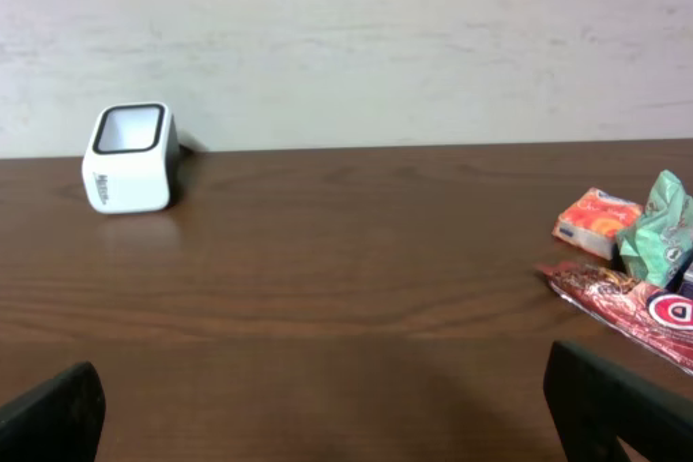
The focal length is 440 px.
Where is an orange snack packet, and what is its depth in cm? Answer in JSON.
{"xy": [603, 213], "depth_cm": 39.1}
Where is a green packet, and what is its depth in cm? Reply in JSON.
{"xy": [658, 243], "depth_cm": 33.0}
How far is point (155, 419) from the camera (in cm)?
27.6
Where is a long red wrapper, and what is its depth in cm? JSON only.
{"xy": [661, 319], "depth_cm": 29.8}
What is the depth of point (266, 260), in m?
0.41
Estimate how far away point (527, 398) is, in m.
0.28
